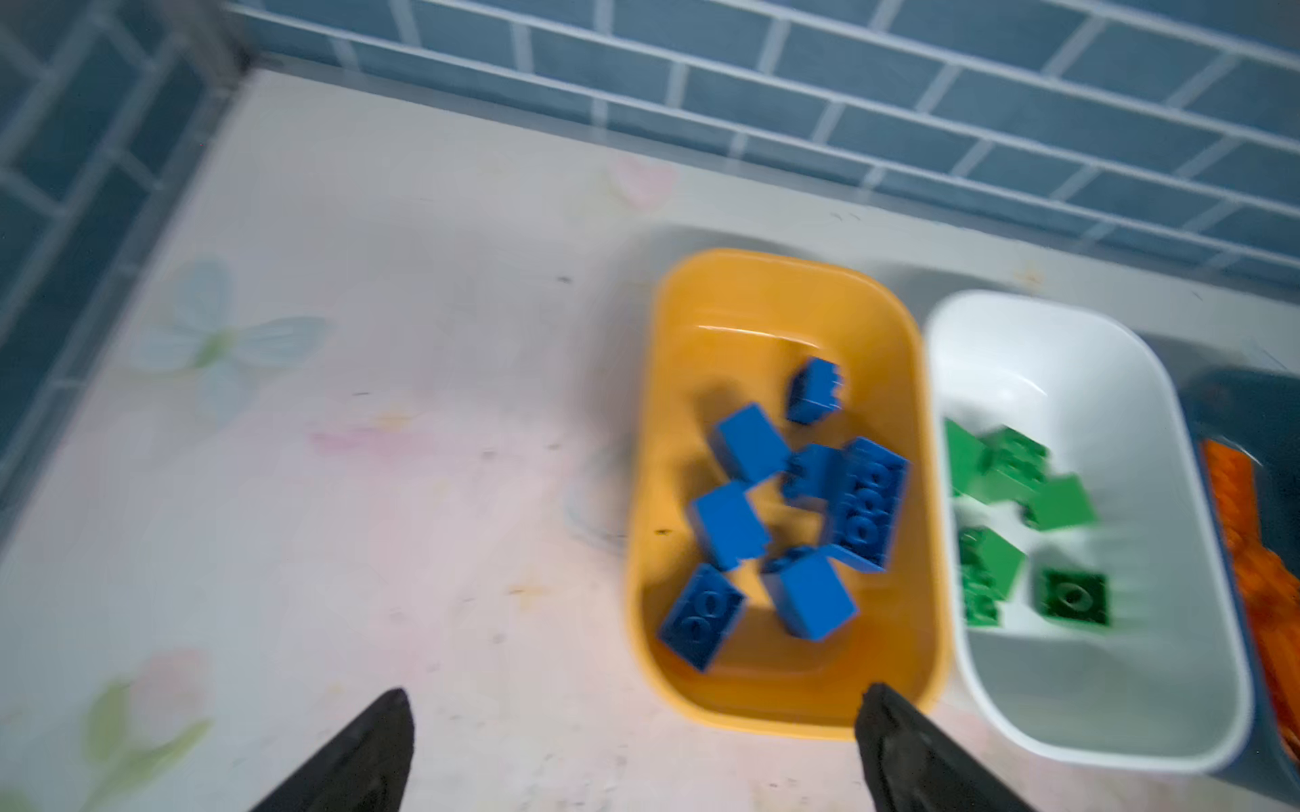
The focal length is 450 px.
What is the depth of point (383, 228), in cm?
32.9
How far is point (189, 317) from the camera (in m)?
0.297
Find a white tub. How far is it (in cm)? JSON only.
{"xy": [1131, 695], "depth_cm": 26.2}
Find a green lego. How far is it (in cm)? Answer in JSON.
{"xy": [1058, 509], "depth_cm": 29.6}
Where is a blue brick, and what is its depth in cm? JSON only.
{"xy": [706, 613], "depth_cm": 25.9}
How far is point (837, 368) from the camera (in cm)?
32.5
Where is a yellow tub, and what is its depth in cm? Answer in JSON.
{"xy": [747, 311], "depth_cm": 31.9}
